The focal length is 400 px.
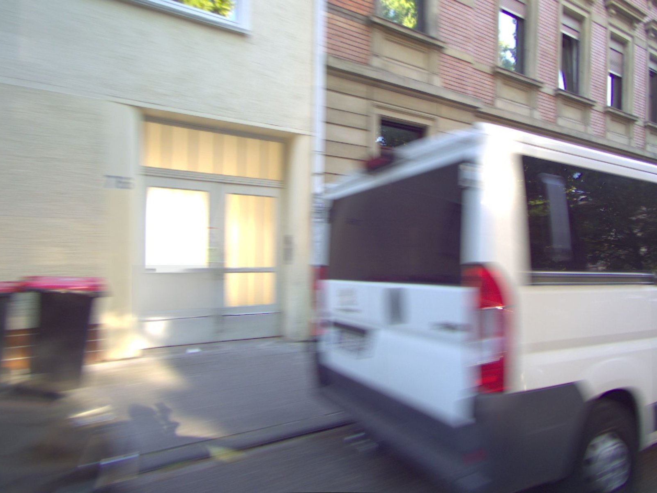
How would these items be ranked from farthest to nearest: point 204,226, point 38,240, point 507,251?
point 204,226 > point 38,240 > point 507,251

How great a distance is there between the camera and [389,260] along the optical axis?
8.61 feet

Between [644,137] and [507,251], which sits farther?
[644,137]

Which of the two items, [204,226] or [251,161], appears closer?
[204,226]

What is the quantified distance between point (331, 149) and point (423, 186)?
4.21 metres

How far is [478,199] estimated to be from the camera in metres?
1.97

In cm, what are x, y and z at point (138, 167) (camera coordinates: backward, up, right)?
(-548, 103, -255)

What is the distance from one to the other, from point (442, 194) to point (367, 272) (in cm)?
93

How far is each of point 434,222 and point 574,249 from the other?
78 cm

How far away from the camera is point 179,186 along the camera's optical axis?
579 cm

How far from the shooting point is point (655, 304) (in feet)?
8.41

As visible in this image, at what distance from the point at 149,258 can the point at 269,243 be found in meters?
2.13

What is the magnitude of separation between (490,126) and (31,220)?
4861 mm

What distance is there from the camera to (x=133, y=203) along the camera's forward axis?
5205 millimetres

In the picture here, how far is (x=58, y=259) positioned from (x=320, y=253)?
324 cm

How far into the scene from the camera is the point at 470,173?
6.63 ft

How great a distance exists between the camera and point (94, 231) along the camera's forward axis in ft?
16.0

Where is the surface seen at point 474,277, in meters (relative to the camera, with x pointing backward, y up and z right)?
(-2.05, -0.15, 0.74)

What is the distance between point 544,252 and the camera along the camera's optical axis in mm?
2057

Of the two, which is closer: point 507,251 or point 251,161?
point 507,251

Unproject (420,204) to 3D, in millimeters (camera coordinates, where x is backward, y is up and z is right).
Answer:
(-2447, 242, 559)

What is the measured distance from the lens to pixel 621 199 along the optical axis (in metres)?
2.58

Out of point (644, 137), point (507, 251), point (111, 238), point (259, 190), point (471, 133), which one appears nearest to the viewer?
point (507, 251)
